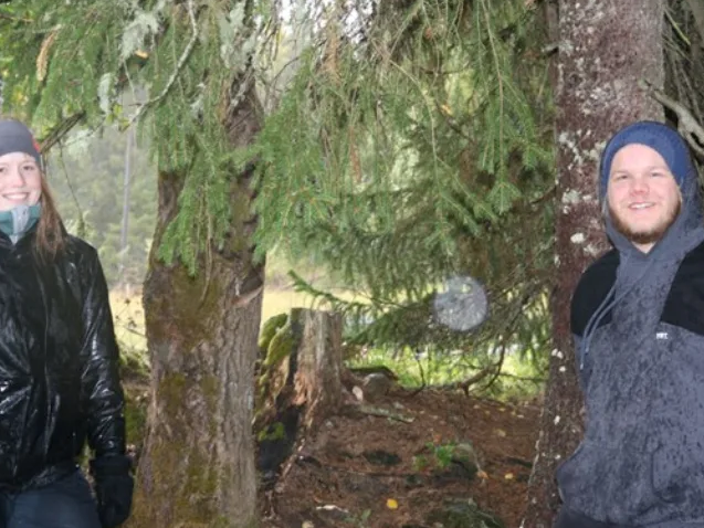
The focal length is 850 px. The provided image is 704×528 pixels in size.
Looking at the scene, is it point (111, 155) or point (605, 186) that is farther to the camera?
point (111, 155)

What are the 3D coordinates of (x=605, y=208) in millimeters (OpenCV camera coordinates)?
(861, -190, 2878)

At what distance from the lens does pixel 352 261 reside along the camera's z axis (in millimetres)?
6994

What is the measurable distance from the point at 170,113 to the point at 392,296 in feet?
12.7

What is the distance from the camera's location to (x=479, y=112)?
5529mm

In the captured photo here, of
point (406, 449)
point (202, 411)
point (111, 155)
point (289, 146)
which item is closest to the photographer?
point (289, 146)

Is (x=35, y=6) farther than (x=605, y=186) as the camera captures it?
Yes

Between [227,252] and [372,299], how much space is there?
9.18 ft

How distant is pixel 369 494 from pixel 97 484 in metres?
2.87

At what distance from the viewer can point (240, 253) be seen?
4.64 m

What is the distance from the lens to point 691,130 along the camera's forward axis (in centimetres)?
371

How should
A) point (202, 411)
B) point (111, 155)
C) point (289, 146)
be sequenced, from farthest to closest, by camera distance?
1. point (111, 155)
2. point (202, 411)
3. point (289, 146)

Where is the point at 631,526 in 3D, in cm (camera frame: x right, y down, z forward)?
(88, 83, 265)

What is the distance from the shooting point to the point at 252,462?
4.84m

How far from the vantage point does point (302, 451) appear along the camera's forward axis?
20.4ft

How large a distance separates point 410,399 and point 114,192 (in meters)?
45.2

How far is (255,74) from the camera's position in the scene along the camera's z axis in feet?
12.7

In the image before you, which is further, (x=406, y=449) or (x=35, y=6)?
(x=406, y=449)

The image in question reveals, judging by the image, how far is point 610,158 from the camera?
2.86m

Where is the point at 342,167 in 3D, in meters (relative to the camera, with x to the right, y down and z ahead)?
(-0.04, -0.41, 3.65)

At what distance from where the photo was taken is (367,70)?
12.2 ft

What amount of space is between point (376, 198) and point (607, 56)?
119 cm

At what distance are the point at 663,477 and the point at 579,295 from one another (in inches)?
28.6
